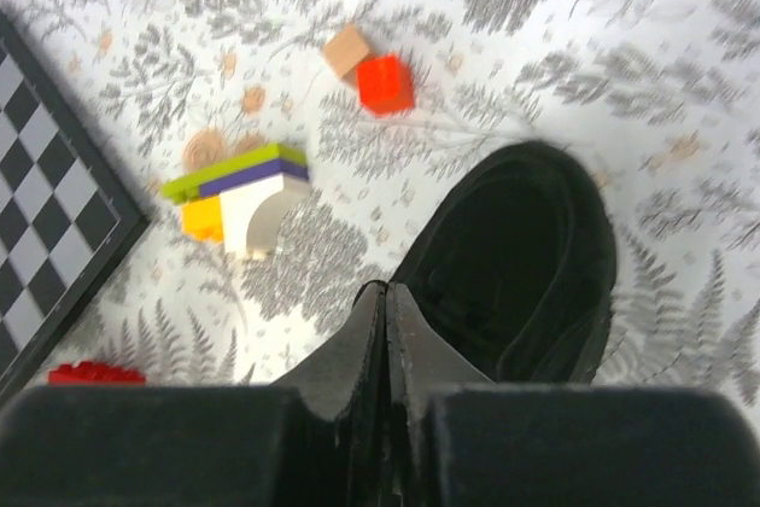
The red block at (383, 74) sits two hundred ninety-eight millimetres from the camera.
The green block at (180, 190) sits three hundred forty millimetres from the camera.
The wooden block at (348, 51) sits three hundred nine millimetres from the camera.
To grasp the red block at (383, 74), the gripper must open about thirty-three millimetres.
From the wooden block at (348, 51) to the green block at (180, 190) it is one hundred forty-one millimetres.
